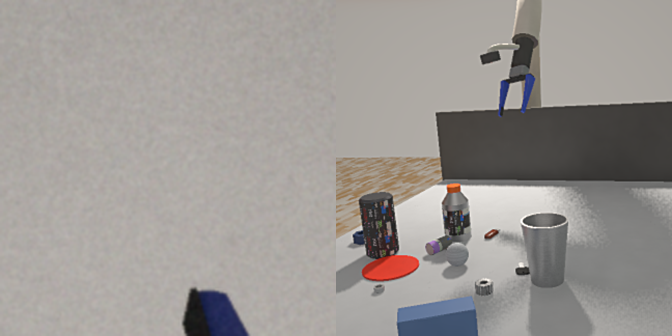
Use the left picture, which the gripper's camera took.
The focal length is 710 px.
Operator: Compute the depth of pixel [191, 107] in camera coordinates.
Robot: Approximately 37.0 centimetres.
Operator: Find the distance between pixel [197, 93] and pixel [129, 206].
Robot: approx 6.6 centimetres
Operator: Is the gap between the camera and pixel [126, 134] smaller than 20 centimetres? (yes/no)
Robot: No.
